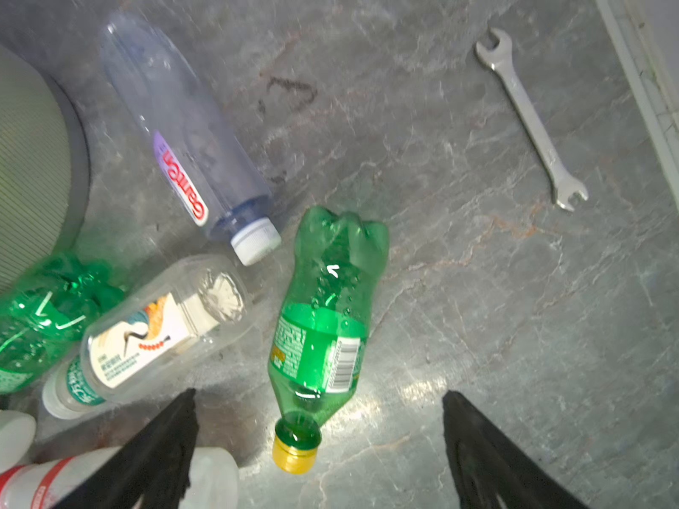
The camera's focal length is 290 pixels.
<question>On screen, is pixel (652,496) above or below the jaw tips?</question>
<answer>Below</answer>
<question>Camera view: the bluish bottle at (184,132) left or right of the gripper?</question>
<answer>left</answer>
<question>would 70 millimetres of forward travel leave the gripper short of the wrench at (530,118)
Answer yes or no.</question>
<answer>Yes</answer>
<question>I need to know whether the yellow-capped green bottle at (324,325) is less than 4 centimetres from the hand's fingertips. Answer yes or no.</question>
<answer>No</answer>
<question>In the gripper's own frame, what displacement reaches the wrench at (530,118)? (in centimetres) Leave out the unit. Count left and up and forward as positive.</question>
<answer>[-15.1, 7.3, 16.8]</answer>
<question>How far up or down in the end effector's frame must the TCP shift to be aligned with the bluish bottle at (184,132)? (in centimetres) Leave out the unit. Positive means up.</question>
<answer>6.7</answer>
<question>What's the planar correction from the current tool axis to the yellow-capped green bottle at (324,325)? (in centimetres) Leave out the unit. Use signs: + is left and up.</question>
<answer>[0.1, -2.6]</answer>
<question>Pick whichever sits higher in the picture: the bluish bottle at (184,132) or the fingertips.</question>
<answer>The bluish bottle at (184,132)</answer>
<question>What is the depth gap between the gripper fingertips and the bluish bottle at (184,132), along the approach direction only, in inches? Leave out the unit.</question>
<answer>5.4</answer>
